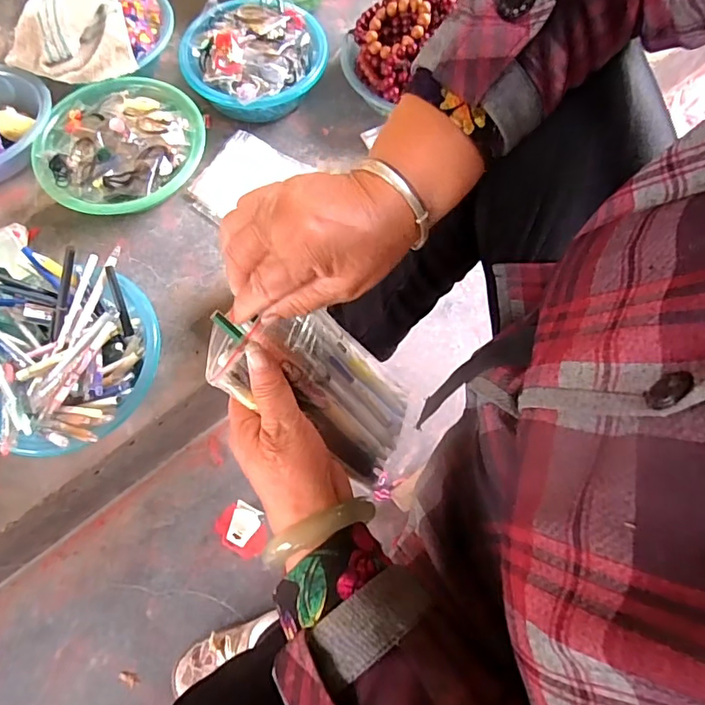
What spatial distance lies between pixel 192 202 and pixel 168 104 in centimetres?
15.7

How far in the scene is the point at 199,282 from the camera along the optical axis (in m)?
0.67

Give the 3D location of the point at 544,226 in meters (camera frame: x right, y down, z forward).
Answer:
(0.149, -0.103, 0.406)

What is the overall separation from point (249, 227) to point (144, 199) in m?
0.43

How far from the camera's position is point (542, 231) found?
0.41 metres

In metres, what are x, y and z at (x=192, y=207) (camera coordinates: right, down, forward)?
(-0.242, -0.220, 0.706)

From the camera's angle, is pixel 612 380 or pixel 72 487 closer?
pixel 612 380

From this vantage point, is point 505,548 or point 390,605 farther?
point 390,605

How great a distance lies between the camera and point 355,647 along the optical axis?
0.882ft

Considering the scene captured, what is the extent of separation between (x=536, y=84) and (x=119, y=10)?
0.68 meters

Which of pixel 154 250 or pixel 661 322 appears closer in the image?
pixel 661 322

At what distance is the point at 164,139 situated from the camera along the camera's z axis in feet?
2.15

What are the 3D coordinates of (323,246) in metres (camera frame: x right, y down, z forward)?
(-0.017, -0.058, 0.262)

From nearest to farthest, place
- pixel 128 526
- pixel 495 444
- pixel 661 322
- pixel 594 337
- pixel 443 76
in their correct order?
pixel 661 322
pixel 594 337
pixel 443 76
pixel 495 444
pixel 128 526

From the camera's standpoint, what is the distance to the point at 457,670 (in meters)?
0.28

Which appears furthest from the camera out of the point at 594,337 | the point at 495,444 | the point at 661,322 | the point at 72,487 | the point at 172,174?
the point at 172,174

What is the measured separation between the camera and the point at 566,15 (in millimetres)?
270

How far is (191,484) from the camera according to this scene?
0.77m

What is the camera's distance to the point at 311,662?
0.27m

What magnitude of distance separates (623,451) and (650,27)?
234mm

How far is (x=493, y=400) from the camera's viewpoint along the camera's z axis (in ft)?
1.07

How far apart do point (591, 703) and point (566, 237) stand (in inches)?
12.00

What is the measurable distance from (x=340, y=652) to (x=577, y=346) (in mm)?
192
